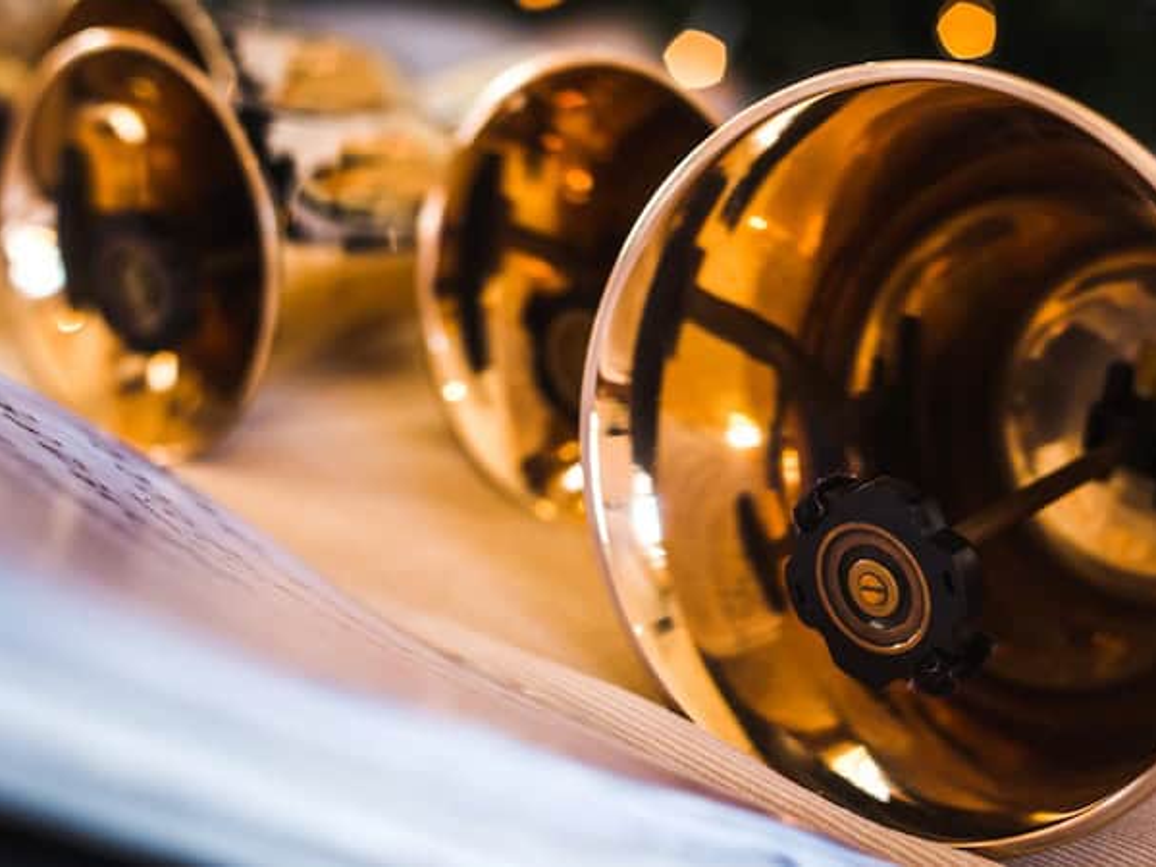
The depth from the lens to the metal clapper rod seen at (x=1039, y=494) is 37.3 cm.
